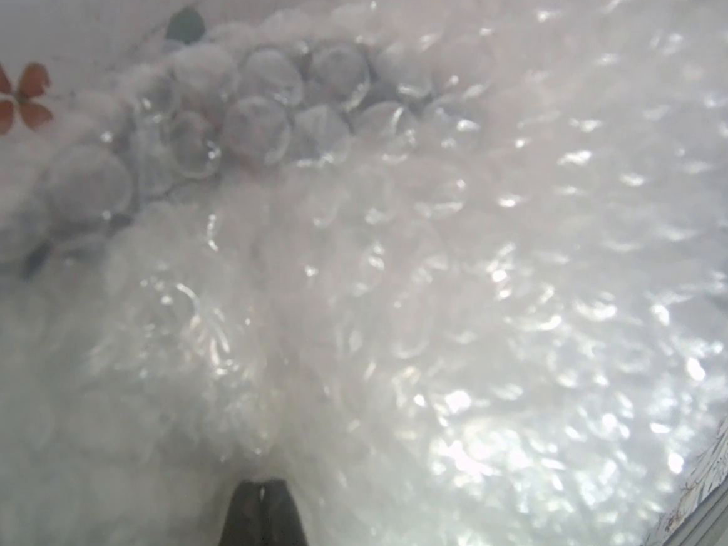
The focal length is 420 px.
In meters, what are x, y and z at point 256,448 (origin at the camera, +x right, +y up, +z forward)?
(-0.024, -0.036, 0.089)

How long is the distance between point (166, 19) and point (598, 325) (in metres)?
0.095

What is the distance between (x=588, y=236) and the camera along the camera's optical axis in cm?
8.1

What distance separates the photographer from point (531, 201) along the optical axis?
81mm

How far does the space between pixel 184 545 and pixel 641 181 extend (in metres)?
0.107

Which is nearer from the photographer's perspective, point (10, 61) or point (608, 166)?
point (10, 61)

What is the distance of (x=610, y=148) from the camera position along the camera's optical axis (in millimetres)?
81

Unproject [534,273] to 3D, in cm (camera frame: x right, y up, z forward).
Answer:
(2.9, 0.0, 8.3)

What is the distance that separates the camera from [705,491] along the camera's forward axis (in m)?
0.472

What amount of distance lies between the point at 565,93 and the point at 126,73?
8.2 cm

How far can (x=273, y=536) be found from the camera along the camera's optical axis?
74 mm

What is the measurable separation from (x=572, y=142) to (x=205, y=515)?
9.9cm

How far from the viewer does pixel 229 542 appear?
0.073 m

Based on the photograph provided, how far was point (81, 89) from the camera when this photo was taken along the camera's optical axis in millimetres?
66

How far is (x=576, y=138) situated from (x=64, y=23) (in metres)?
0.091

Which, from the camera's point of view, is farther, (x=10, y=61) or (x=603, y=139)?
(x=603, y=139)

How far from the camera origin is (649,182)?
0.079m

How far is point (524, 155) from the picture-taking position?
0.270 feet

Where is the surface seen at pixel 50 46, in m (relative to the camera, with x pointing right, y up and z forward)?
(-0.053, 0.036, 0.061)
